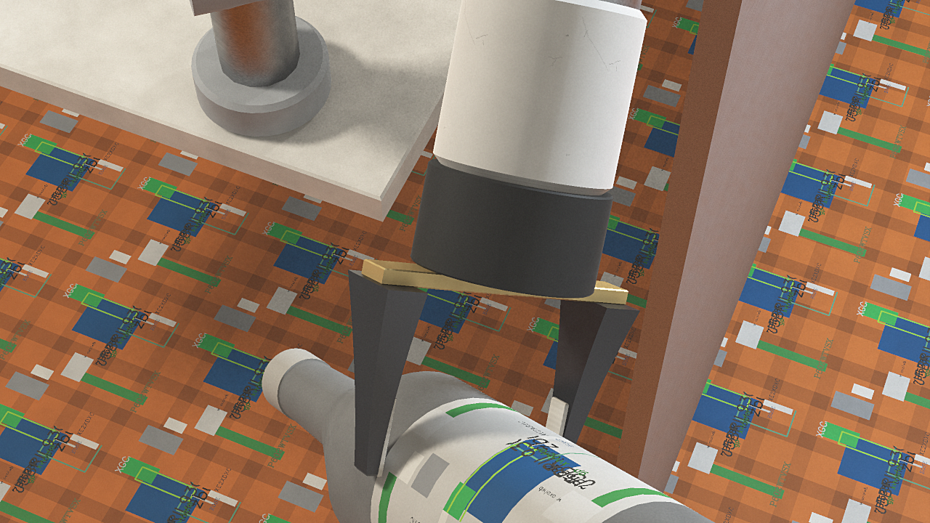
the surface at (x=586, y=391) observed depth ... 0.589 metres
the surface at (x=219, y=115) or the surface at (x=362, y=468) farther away ... The surface at (x=219, y=115)
depth at the surface at (x=511, y=124) ... 0.524 metres
measured depth of the surface at (x=637, y=378) ... 1.135 metres
depth of the surface at (x=67, y=471) ... 1.744 metres
